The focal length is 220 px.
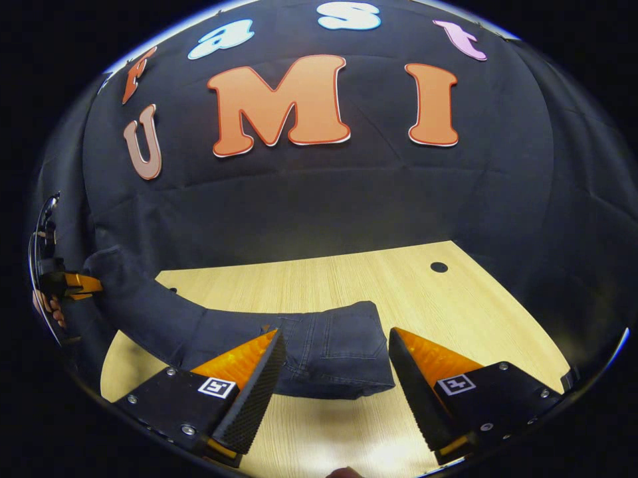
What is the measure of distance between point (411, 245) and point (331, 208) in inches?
12.81

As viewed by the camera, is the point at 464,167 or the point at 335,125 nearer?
the point at 335,125

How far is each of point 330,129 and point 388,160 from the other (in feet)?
0.590

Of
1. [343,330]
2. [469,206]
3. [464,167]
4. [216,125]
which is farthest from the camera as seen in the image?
[469,206]

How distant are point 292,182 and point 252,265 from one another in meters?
0.360

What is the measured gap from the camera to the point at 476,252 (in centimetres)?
67.6

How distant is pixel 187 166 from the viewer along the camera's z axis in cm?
50.8

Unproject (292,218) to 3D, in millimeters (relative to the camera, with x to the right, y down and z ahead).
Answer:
(-77, -70, 619)

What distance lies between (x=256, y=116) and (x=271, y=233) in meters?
0.393

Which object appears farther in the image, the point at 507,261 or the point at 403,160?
the point at 507,261

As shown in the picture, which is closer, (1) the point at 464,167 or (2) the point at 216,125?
(2) the point at 216,125

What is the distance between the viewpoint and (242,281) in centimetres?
62.9

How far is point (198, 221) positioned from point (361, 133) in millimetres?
573

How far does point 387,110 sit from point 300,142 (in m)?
0.243

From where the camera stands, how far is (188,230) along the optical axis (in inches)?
24.99

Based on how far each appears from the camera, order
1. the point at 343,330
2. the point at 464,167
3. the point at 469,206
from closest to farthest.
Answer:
the point at 343,330, the point at 464,167, the point at 469,206

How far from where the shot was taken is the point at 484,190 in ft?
1.809

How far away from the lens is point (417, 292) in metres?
0.486

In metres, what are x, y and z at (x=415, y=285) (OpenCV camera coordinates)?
(0.255, 0.139, 0.513)

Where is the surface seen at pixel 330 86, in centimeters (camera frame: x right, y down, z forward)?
(2.0, -42.3, 39.2)

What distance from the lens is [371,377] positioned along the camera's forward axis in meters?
0.267

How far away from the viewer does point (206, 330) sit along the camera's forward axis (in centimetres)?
42.0

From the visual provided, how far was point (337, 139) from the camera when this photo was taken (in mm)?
480
